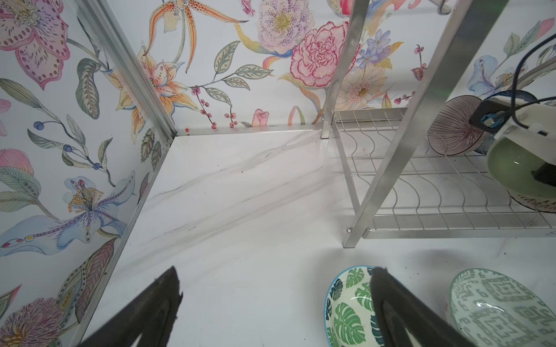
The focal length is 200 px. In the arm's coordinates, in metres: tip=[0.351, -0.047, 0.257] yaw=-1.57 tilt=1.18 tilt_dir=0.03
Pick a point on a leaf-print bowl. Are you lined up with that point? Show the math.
Leaf-print bowl: at (350, 318)
Where the gripper would land if lowered vertically: (283, 326)
Gap right in the image ≈ 0.095 m
Gap up in the image ≈ 0.007 m
Image right, in the arm's axes = (cos(yaw), sin(yaw)) = (cos(-1.57), sin(-1.57)) = (0.001, -1.000)
Image up, in the arm's axes = (-sin(yaw), cos(yaw)) = (1.000, 0.001)
Move = gap right × image right + gap up × image up = 0.095 × (0.001, -1.000) + 0.007 × (1.000, 0.001) = (0.007, -0.095) m
Target = tip + move = (0.351, -0.047) + (0.007, -0.095) = (0.358, -0.142) m
Distance to move = √(0.007² + (-0.095)²) = 0.095 m
Lined up (within 0.02 m)? 0.095 ≥ 0.02, so no
